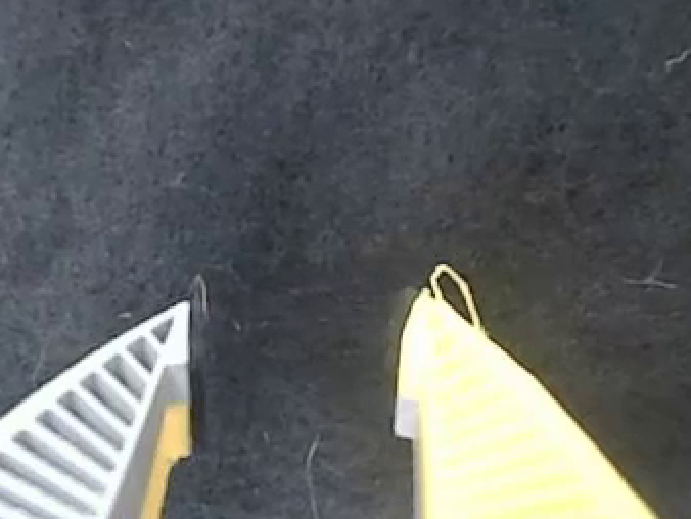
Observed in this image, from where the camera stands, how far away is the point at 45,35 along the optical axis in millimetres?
121

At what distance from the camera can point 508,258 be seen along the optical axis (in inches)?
5.26

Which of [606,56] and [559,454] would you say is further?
[606,56]

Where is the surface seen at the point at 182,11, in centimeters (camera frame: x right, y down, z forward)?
(-2.2, -3.4, 12.2)

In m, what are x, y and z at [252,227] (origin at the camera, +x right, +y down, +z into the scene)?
(-0.013, -0.004, 0.130)

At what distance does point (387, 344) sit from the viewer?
13.6 cm

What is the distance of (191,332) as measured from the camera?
12.9cm

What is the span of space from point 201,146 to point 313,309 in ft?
0.09

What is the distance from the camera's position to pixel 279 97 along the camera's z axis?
4.96 inches

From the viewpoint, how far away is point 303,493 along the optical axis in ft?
0.46

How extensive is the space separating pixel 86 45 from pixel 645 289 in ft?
0.28

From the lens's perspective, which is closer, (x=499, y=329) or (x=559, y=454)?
(x=559, y=454)

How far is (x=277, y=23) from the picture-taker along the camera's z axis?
123mm

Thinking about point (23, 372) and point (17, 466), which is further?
point (23, 372)

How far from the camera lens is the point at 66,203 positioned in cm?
12.7

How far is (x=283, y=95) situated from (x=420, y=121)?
19mm

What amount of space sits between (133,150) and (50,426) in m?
0.04

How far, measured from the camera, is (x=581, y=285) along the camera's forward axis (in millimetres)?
135

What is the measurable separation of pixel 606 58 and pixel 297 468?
7.2cm

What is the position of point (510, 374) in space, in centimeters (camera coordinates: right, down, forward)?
(1.9, 1.3, 11.3)
